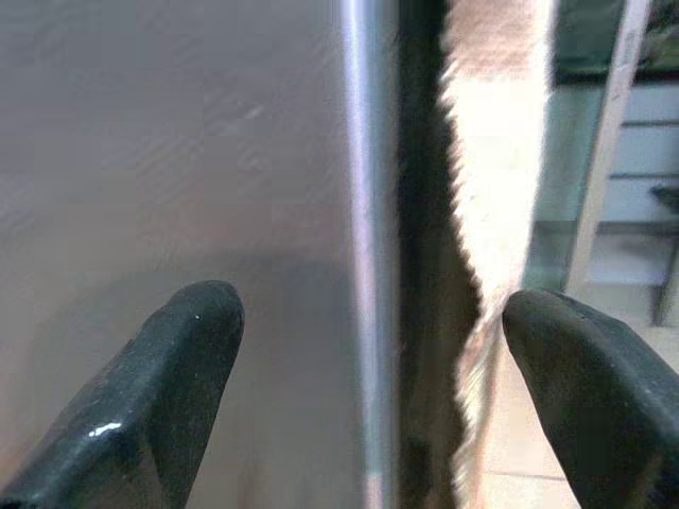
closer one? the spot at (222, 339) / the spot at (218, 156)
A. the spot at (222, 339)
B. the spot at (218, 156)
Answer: A.
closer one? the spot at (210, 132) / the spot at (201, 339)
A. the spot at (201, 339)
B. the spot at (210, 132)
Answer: A.
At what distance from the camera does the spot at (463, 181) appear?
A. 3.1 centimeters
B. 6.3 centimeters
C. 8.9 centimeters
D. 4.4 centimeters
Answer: C.
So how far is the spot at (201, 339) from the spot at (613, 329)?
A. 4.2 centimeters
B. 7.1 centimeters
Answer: B.
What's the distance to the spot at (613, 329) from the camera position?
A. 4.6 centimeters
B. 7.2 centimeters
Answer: B.
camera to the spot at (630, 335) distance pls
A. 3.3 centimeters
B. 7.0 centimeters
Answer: B.
